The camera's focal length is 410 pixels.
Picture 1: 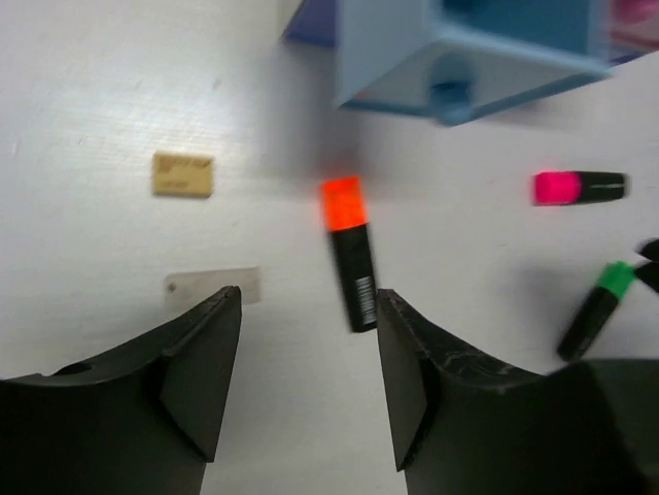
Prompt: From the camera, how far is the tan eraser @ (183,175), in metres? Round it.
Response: Depth: 0.23 m.

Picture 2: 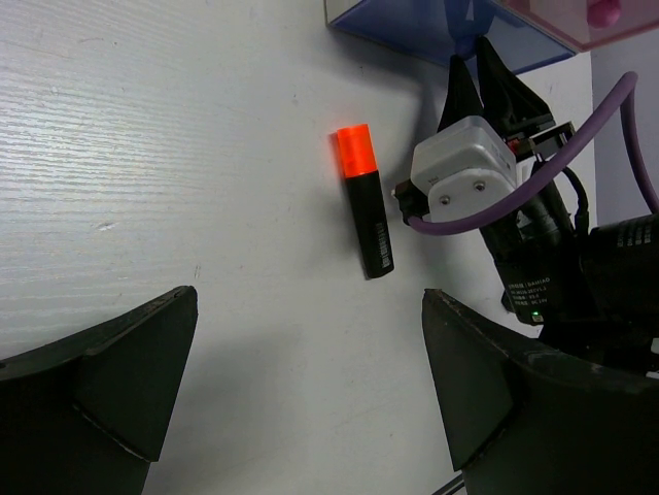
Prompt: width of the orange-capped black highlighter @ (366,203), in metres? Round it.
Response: The orange-capped black highlighter @ (366,203): about 0.02 m.

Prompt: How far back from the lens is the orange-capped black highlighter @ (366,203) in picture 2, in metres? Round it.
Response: It's 0.28 m away.

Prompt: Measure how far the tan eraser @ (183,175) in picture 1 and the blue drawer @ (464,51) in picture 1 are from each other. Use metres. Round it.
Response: Estimated: 0.16 m.

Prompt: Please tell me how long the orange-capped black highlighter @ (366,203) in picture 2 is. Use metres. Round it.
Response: Best guess, 0.10 m.

